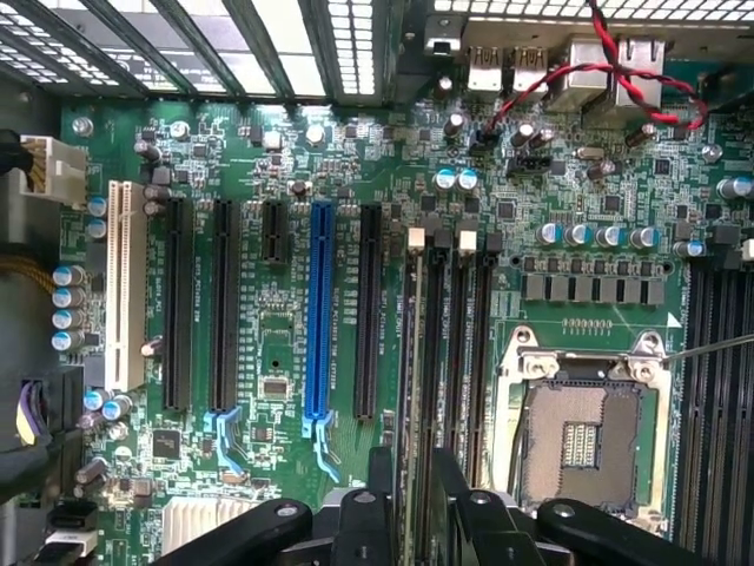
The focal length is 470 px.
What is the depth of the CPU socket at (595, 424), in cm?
21.0
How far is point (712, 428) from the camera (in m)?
0.202
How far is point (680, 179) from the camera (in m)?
0.199
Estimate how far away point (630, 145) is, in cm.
19.8
